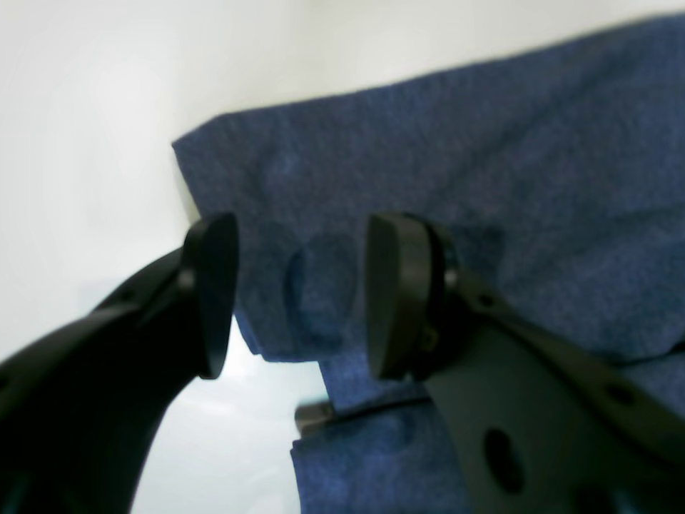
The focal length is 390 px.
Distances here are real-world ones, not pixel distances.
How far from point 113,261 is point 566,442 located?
0.170 metres

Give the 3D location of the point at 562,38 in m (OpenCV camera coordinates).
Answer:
(0.092, -0.092, 0.169)

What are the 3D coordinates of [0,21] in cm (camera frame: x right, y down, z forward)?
(-13.4, -9.3, 14.2)

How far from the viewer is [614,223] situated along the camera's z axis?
0.182 m

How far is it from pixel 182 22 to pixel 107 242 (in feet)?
0.313

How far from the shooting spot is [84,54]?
0.148 metres

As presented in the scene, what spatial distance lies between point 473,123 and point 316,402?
0.478ft

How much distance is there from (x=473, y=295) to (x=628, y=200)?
141 mm

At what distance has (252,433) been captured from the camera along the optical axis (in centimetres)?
18.6

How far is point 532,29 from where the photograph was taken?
6.58 inches

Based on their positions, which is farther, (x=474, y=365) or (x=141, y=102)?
(x=141, y=102)

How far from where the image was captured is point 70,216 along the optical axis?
0.157 meters

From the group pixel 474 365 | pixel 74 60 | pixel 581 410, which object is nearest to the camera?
pixel 581 410

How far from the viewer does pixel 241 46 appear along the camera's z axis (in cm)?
15.4

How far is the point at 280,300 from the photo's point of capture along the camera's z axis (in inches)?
6.60

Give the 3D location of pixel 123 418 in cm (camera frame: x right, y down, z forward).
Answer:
(-4.2, 3.1, 7.1)

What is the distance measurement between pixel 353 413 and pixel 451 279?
0.419ft

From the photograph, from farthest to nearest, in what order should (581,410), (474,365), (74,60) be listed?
(74,60) → (474,365) → (581,410)

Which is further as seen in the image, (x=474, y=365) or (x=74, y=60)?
(x=74, y=60)

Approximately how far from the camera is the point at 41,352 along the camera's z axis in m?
0.060

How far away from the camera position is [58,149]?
15.2 centimetres

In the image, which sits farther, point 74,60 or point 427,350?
point 74,60

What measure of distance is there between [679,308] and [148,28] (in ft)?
0.871
